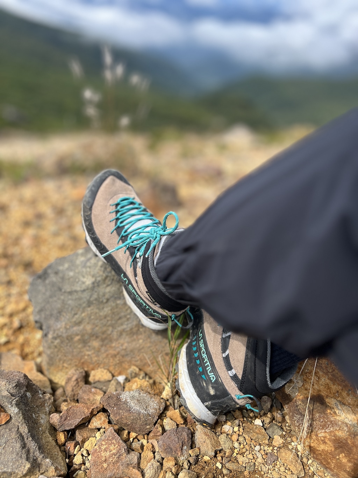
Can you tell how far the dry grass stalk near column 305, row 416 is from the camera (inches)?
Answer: 19.9
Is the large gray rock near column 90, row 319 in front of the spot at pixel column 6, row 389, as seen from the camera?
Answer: no
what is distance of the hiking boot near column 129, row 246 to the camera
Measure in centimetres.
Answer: 58.7
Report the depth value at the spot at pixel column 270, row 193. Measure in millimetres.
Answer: 359
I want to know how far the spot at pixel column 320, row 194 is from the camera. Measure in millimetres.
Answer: 346
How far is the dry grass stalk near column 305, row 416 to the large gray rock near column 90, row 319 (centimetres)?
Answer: 34.8
